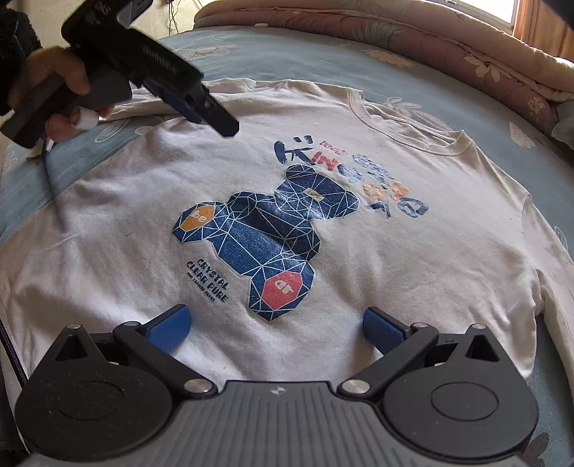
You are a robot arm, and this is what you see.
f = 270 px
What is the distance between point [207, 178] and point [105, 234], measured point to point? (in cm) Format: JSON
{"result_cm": 9.8}
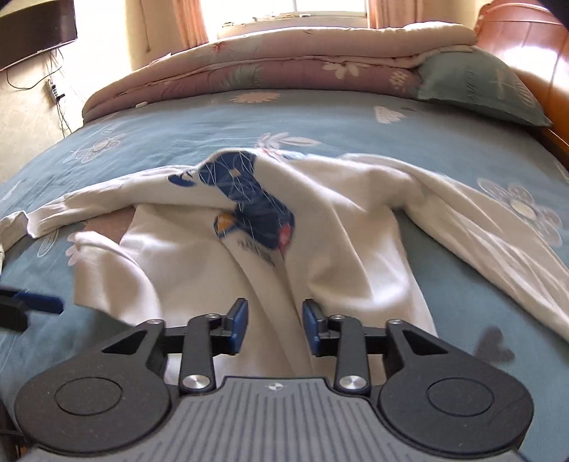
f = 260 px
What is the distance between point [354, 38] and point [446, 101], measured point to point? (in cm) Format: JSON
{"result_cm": 35.1}
